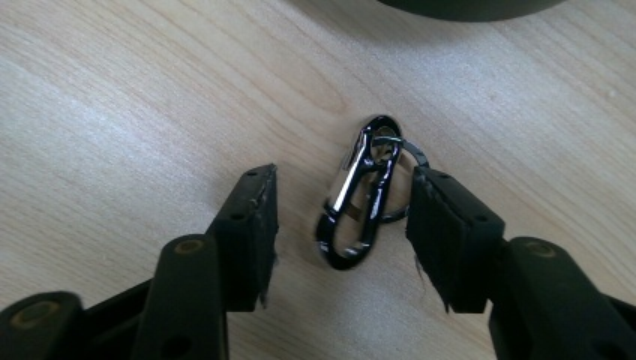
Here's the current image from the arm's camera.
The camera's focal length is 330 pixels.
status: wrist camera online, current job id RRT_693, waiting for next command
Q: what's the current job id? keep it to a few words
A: RRT_693
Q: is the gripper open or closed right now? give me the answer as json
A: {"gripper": "open"}
Q: Distance of the shiny black carabiner @ (359,198) from the lens in centimeters?
A: 11.0
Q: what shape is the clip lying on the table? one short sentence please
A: it's a long, narrow loop with rounded ends.
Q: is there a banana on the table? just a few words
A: no, no banana
